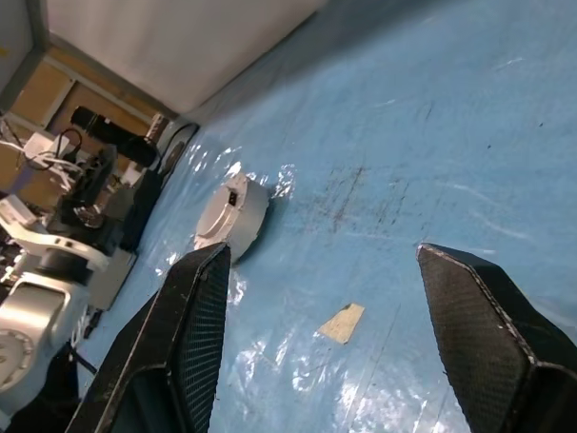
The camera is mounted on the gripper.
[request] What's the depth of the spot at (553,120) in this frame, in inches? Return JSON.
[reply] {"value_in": 7.1}
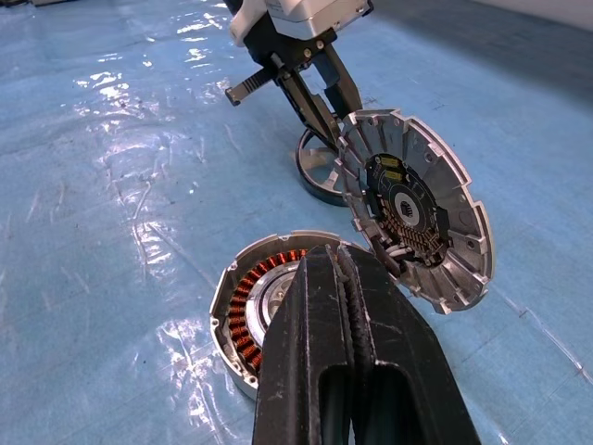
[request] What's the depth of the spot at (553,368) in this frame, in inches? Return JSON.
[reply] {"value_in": 7.2}
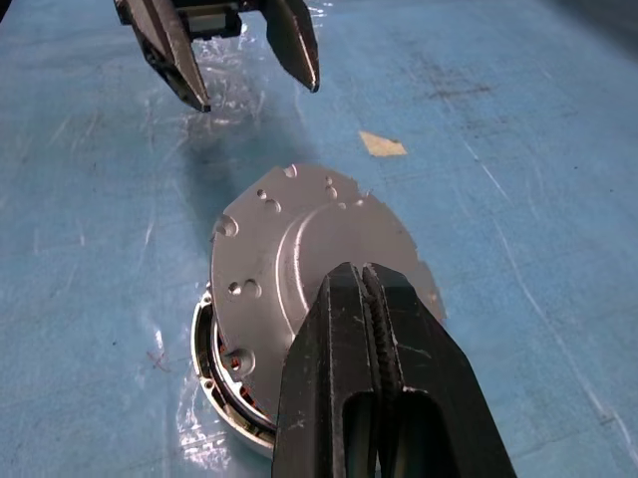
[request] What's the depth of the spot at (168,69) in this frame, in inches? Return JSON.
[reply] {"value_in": 6.0}
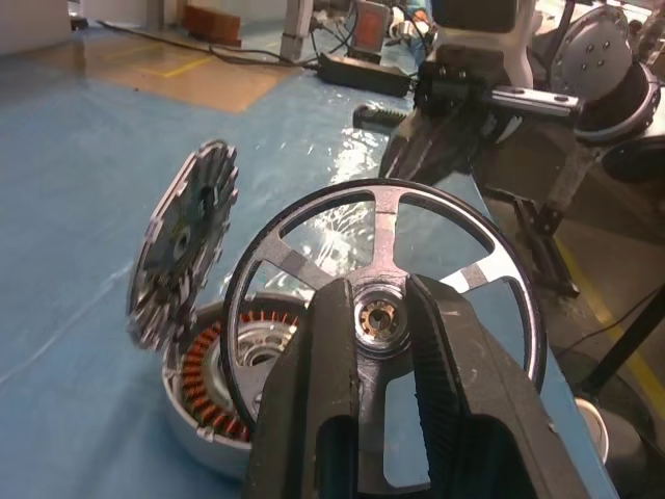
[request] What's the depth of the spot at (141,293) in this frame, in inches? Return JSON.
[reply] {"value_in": 5.6}
